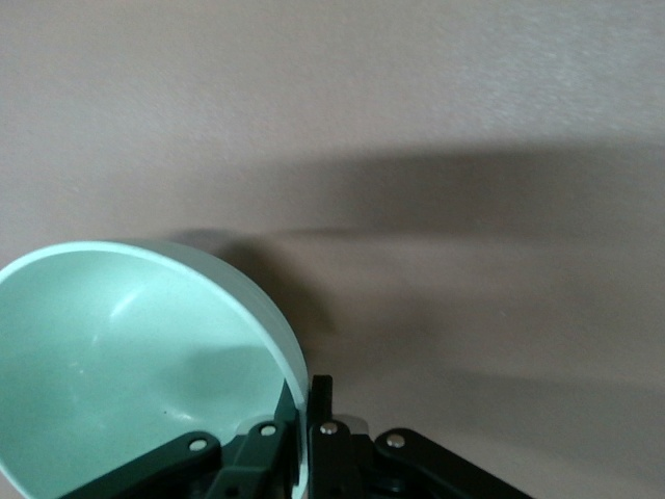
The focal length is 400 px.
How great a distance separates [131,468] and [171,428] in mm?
95

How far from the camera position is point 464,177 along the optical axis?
0.445ft

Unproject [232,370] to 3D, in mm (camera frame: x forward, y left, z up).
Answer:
(189, 48, -56)

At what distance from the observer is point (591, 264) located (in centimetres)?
12.6

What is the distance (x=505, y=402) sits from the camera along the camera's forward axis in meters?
0.148

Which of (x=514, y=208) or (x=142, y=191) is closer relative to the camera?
(x=514, y=208)

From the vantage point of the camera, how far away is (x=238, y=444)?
0.119 metres

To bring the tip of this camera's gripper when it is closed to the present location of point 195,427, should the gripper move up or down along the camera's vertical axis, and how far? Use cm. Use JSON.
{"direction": "down", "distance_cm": 2.4}

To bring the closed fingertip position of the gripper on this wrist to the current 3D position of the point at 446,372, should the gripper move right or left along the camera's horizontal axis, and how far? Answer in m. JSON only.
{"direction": "right", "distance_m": 0.054}

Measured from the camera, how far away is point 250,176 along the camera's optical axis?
168 millimetres

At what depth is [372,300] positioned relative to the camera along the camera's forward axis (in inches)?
6.31

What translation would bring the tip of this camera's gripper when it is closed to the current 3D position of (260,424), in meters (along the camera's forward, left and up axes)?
(-0.044, 0.012, 0.008)

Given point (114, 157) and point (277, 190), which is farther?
point (114, 157)

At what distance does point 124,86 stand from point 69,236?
9.6 centimetres

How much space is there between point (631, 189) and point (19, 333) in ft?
0.697

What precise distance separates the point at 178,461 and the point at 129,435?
0.097 meters

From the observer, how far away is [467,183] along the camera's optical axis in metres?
0.136

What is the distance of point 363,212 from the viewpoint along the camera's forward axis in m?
0.153

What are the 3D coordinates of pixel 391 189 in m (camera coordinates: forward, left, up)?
(0.147, -0.020, 0.022)

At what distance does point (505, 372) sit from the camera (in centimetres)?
14.5

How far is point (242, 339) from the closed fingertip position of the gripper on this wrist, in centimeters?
4.2

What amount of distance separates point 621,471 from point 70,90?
0.933 feet

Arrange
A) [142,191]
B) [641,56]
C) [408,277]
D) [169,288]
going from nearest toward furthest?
[641,56]
[408,277]
[169,288]
[142,191]

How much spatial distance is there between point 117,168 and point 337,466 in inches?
6.95

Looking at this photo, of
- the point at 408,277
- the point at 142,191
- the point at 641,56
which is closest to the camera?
the point at 641,56

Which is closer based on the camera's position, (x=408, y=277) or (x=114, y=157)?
(x=408, y=277)

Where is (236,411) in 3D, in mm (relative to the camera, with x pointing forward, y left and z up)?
(190, 47, -76)
